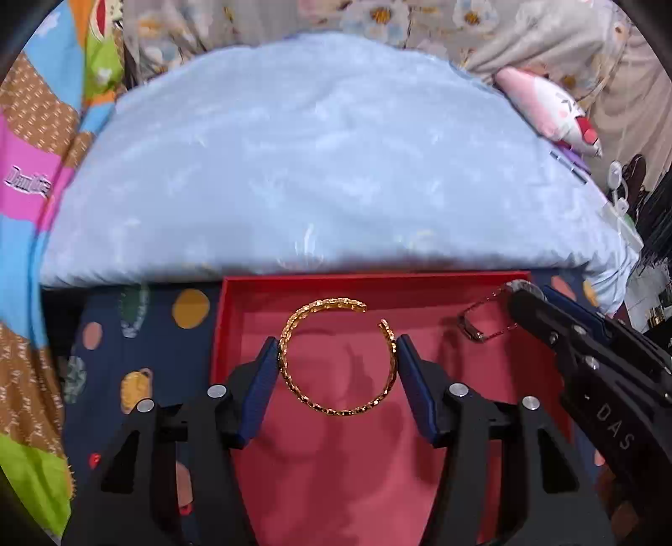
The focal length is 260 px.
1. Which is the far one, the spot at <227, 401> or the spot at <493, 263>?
The spot at <493, 263>.
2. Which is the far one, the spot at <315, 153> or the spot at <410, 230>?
The spot at <315, 153>.
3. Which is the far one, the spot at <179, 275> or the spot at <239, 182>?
The spot at <239, 182>.
